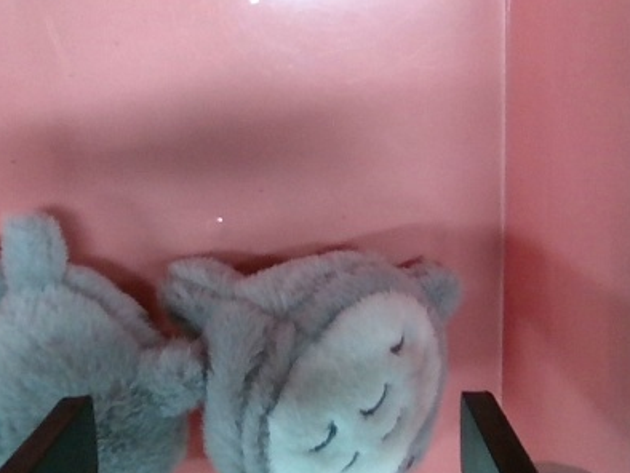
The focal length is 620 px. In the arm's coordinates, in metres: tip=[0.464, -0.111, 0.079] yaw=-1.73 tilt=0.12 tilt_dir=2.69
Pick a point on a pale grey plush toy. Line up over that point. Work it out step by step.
Pale grey plush toy: pixel (326, 344)
Going straight down, the gripper lands at: (285, 354)
Gap right in the picture ≈ 0.013 m
Gap up in the picture ≈ 0.003 m
Picture right, in the arm's axes = (cos(yaw), sin(yaw)) = (cos(-1.73), sin(-1.73)) = (-0.159, -0.987)
Picture up, in the arm's axes = (-sin(yaw), cos(yaw)) = (0.987, -0.159)
Move = gap right * picture right + gap up * picture up = 0.013 * (-0.159, -0.987) + 0.003 * (0.987, -0.159) = (0.001, -0.013) m
New position = tip + move = (0.464, -0.111) + (0.001, -0.013) = (0.465, -0.124) m
Length of the move = sqrt(0.001^2 + (-0.013)^2) = 0.013 m
Lined up to begin with (within 0.02 m)? 0.013 < 0.02, so yes
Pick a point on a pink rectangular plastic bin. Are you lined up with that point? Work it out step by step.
Pink rectangular plastic bin: pixel (242, 26)
Going straight down, the gripper lands at: (285, 354)
Gap right in the picture ≈ -0.017 m
Gap up in the picture ≈ 0.100 m
Picture right, in the arm's axes = (cos(yaw), sin(yaw)) = (cos(-1.73), sin(-1.73)) = (-0.159, -0.987)
Picture up, in the arm's axes = (-sin(yaw), cos(yaw)) = (0.987, -0.159)
Move = gap right * picture right + gap up * picture up = -0.017 * (-0.159, -0.987) + 0.100 * (0.987, -0.159) = (0.101, 0.001) m
New position = tip + move = (0.464, -0.111) + (0.101, 0.001) = (0.565, -0.110) m
Length of the move = sqrt(0.101^2 + 0.001^2) = 0.101 m
Lined up (within 0.02 m)? 0.101 >= 0.02, so no
